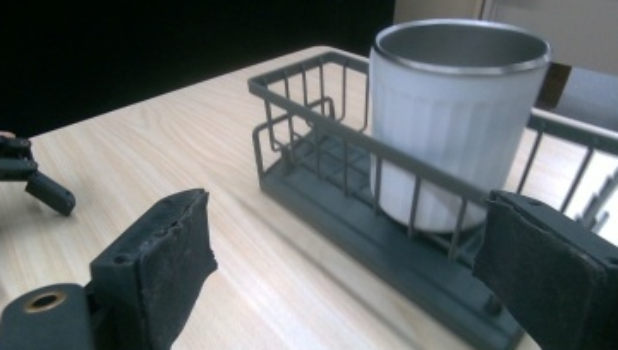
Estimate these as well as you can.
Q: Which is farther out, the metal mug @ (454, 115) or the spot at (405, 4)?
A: the spot at (405, 4)
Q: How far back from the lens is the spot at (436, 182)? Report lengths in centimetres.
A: 18.3 centimetres
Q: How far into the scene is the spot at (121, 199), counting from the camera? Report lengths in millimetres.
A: 340 millimetres
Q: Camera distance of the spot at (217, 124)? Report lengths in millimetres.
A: 450 millimetres
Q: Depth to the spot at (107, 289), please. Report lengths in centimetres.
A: 6.2 centimetres
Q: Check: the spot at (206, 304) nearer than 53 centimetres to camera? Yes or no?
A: yes
